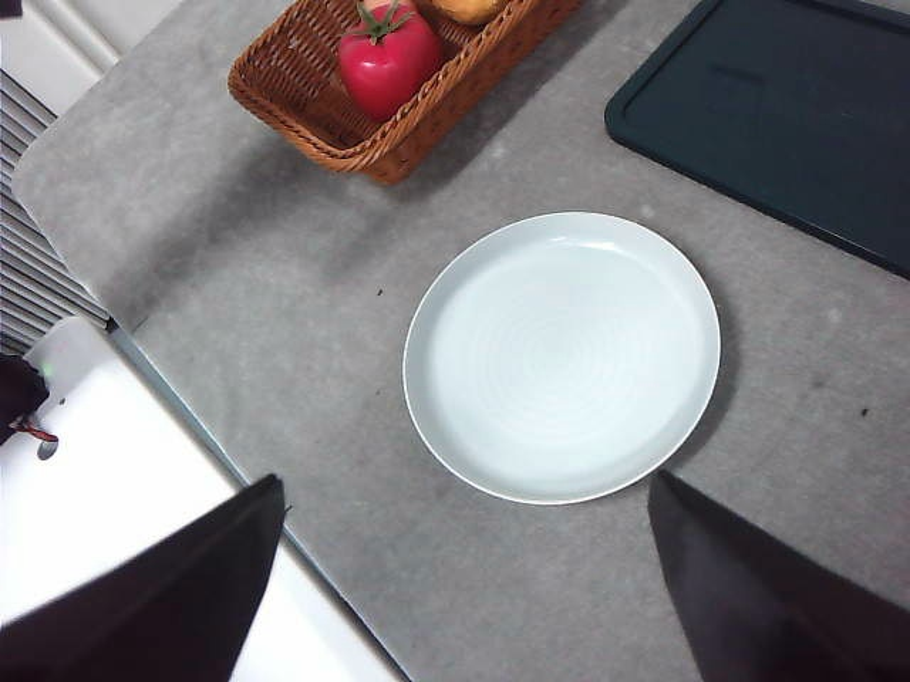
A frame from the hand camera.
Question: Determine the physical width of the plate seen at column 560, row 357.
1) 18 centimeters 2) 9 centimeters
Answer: 1

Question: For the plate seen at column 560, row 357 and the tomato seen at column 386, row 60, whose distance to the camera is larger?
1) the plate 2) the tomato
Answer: 2

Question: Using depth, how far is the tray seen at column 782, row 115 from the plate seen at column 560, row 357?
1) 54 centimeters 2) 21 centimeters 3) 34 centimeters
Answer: 2

